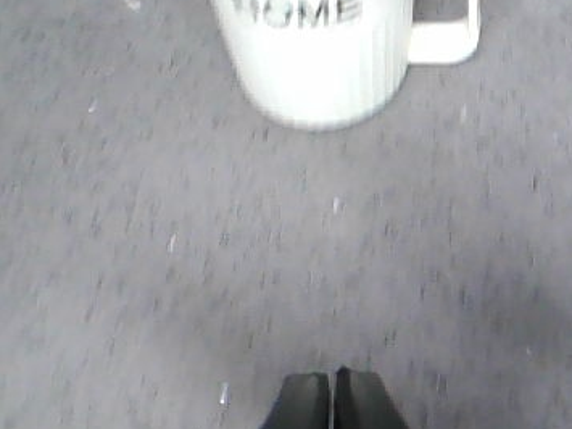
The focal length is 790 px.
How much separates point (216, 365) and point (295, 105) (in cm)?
10.7

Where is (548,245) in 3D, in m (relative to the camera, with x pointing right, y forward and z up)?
(0.101, 0.300, -0.012)

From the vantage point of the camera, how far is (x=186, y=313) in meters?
0.301

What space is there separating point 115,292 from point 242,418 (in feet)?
0.236

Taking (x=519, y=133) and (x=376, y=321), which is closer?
(x=376, y=321)

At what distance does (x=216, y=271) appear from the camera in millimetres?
309

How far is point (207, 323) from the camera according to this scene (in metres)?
0.299

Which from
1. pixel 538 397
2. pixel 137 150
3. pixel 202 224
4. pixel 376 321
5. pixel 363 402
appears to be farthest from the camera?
pixel 137 150

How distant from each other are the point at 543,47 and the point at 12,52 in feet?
0.784

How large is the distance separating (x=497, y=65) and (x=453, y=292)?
0.360 feet

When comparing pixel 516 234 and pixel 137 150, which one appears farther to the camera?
pixel 137 150

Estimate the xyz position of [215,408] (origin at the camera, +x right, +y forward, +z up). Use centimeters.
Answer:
(-2.5, 28.2, -6.9)

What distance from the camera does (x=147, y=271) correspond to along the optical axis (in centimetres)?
31.2

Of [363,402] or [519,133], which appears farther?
[519,133]

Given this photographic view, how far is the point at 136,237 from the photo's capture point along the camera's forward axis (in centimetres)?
32.0

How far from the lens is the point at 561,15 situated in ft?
1.158

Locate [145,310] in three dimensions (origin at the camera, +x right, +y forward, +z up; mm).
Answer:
(-53, 304, -36)

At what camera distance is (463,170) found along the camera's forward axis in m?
0.320

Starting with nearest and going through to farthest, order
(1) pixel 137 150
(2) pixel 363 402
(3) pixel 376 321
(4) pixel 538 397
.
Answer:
(2) pixel 363 402, (4) pixel 538 397, (3) pixel 376 321, (1) pixel 137 150

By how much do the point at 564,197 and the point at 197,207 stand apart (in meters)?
0.147

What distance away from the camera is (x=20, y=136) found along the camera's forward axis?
0.351m

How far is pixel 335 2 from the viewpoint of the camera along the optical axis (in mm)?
269

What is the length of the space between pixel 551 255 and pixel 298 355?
0.103 meters
